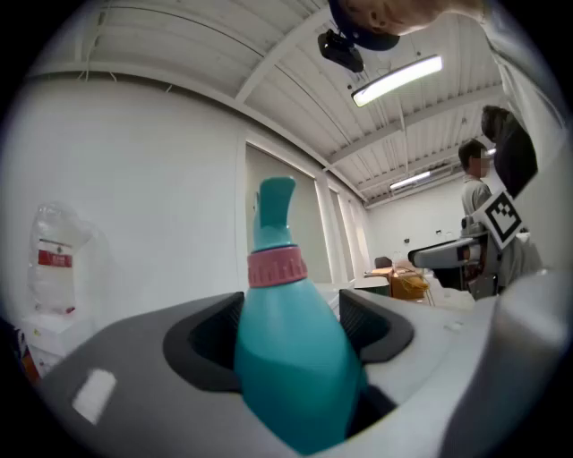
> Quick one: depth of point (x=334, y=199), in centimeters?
269.6 cm.
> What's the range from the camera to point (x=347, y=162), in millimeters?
2441 mm.
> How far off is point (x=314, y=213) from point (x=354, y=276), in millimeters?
1616 mm.
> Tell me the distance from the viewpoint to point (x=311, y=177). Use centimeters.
230.2 cm.
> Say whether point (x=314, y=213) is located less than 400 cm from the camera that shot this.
Yes.
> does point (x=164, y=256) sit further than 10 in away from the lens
Yes.
